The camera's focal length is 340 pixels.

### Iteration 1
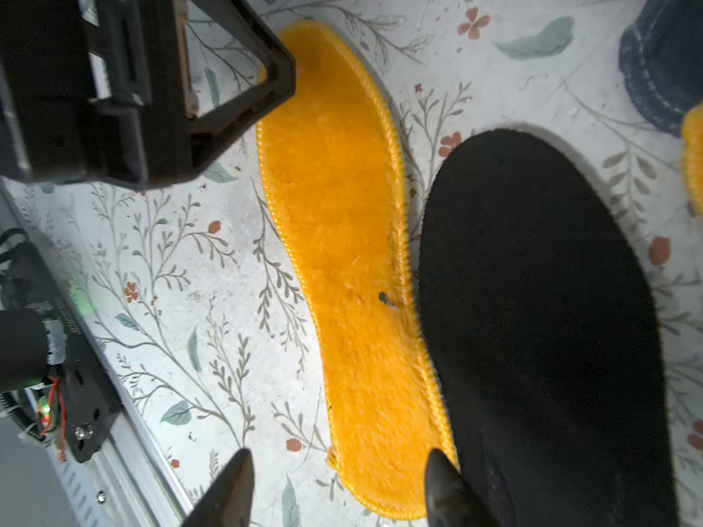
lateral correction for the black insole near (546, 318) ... right
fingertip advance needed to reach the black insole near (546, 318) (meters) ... 0.047

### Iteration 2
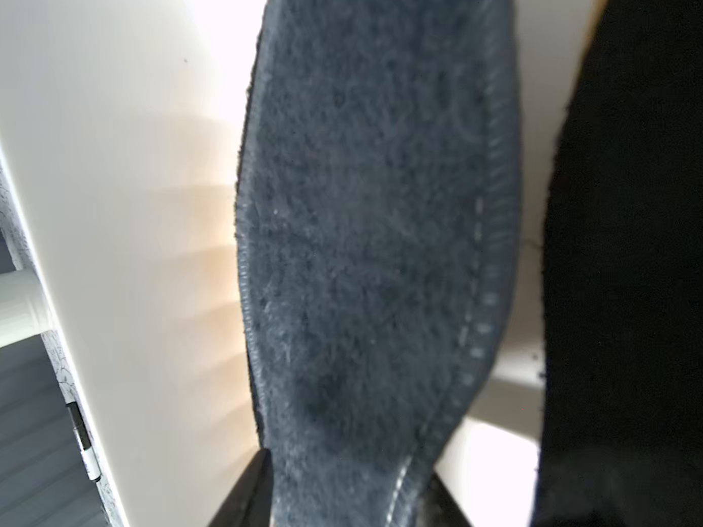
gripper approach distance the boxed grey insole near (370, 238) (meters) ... 0.008
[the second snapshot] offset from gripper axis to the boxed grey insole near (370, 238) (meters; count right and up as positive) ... [0.006, 0.061]
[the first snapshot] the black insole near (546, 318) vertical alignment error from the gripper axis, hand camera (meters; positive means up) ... 0.016
